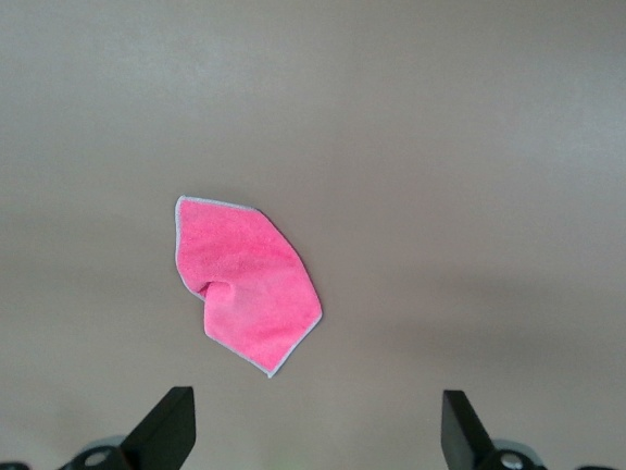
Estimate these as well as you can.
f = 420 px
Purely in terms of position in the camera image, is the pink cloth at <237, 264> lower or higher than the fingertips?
higher
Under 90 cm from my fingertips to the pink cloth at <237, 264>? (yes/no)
yes
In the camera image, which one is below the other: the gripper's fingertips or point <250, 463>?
point <250, 463>
